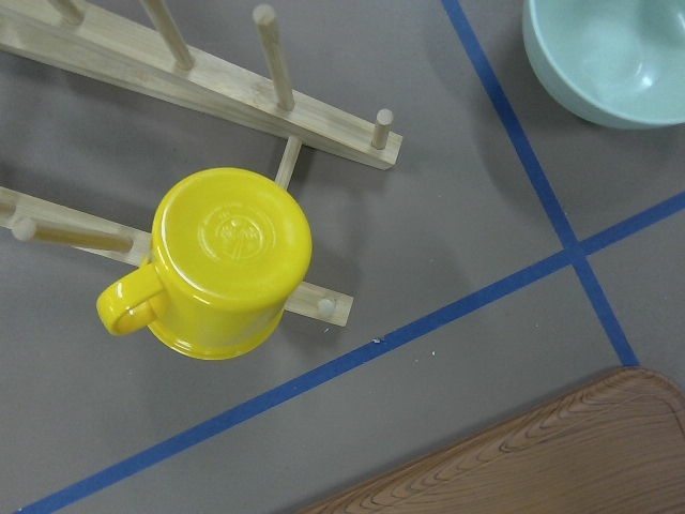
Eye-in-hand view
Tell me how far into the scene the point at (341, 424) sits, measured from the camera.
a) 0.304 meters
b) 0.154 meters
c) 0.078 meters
a
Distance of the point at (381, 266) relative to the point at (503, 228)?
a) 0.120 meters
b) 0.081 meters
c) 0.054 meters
b
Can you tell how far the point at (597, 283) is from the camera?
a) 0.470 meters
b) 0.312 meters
b
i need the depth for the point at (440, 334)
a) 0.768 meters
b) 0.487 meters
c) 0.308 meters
c
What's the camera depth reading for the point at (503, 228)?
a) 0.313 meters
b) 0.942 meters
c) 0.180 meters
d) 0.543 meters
a
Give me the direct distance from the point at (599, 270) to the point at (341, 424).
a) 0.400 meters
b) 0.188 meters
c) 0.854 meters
b
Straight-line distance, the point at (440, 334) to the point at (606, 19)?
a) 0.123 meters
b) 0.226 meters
b
